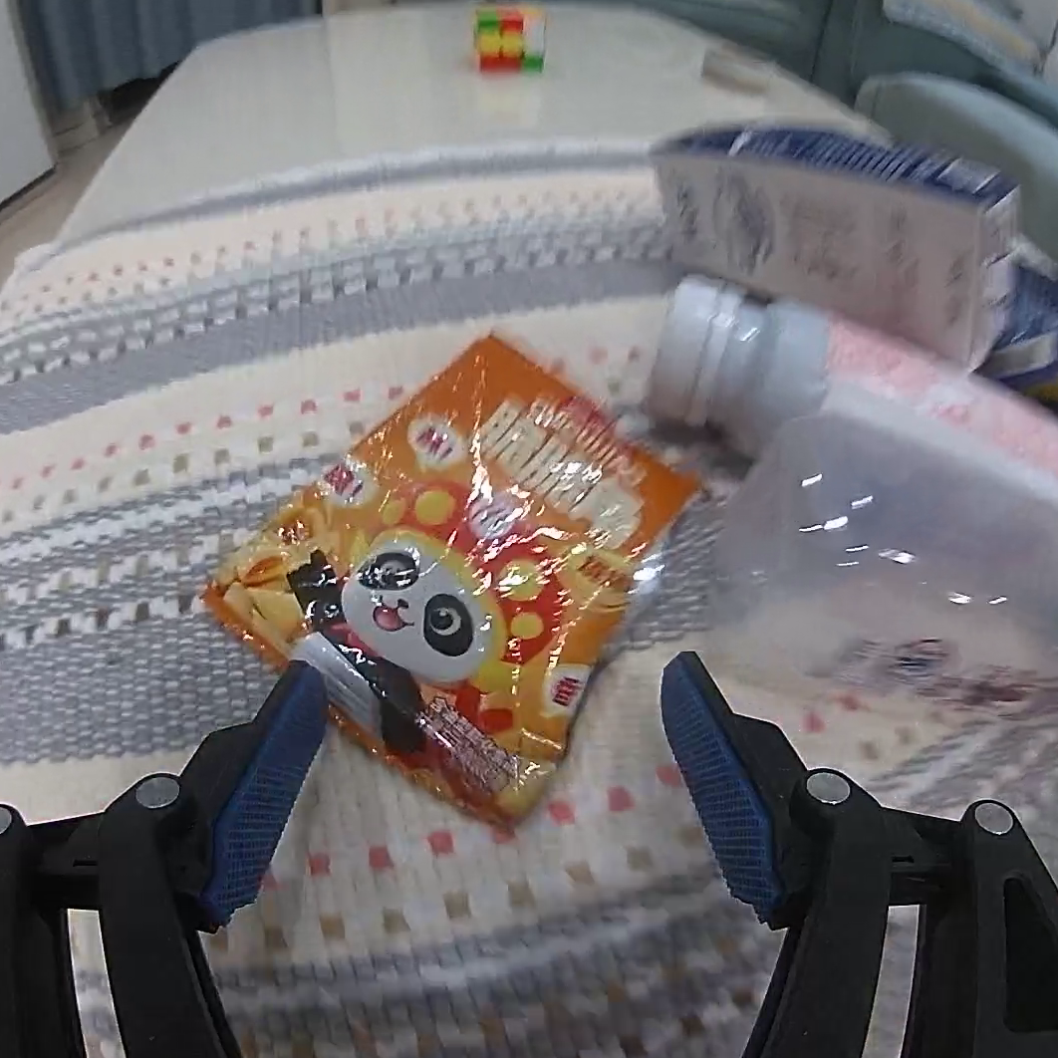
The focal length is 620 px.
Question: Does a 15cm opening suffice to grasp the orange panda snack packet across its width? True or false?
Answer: true

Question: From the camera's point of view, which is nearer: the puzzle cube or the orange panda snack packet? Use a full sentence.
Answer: In this photo, of the puzzle cube and the orange panda snack packet, the one closer to the camera is the orange panda snack packet.

